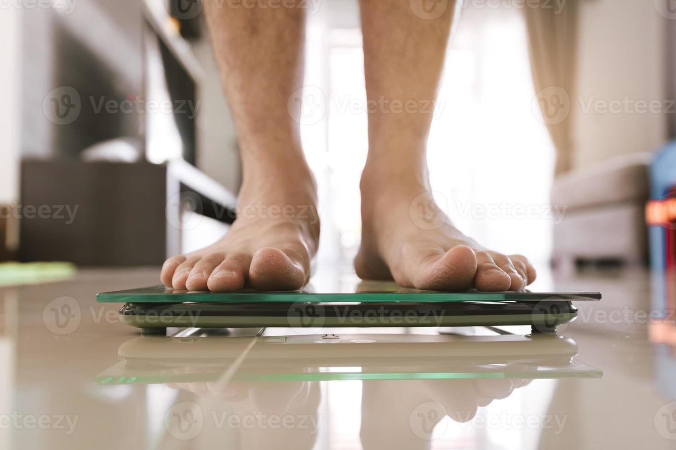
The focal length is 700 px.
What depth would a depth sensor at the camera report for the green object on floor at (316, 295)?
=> 409 millimetres
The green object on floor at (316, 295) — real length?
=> 300 millimetres
